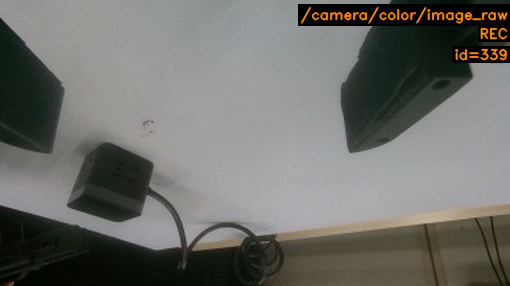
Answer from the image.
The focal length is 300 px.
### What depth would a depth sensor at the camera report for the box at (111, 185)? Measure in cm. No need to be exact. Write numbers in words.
twenty-eight centimetres

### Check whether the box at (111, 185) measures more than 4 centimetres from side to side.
yes

